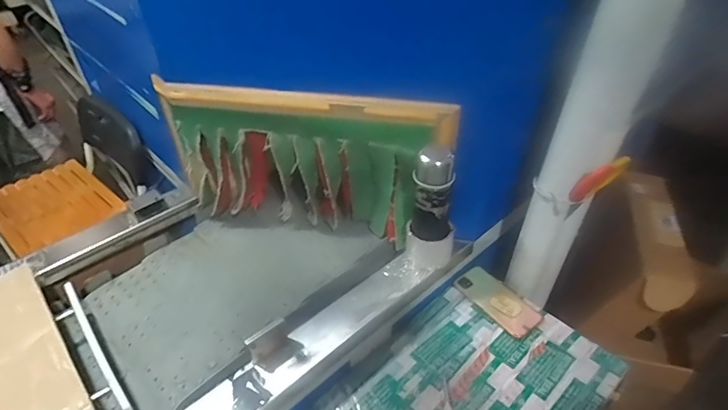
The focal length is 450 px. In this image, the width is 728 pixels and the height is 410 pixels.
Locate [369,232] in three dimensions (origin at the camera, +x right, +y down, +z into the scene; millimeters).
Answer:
(11, 57, 925)

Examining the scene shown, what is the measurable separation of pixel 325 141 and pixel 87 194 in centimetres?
83.6

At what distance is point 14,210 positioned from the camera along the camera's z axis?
1.235 m

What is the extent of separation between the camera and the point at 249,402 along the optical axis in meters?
0.653

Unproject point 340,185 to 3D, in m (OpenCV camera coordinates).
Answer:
(-0.047, -0.038, 0.888)

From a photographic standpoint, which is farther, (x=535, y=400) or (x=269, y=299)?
(x=269, y=299)

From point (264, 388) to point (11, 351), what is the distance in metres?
0.426

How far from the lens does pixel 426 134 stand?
0.777 meters

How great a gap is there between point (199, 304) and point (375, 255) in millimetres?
351

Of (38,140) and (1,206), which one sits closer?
(1,206)

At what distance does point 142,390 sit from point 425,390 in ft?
1.540

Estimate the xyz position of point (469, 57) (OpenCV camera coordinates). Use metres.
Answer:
(0.142, -0.197, 0.604)

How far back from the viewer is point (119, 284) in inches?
36.37

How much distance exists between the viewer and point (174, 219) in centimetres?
102.9

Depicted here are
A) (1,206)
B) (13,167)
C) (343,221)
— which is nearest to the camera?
(343,221)

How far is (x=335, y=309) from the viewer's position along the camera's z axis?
0.780 meters

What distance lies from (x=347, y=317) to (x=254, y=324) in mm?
184

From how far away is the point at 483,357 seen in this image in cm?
78.3

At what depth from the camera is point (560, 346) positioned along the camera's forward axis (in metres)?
0.805

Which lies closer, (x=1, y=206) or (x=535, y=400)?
(x=535, y=400)

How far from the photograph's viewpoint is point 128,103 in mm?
1159

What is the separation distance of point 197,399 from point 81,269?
0.457 m

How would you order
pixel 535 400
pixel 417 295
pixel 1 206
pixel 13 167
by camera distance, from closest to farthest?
1. pixel 535 400
2. pixel 417 295
3. pixel 1 206
4. pixel 13 167
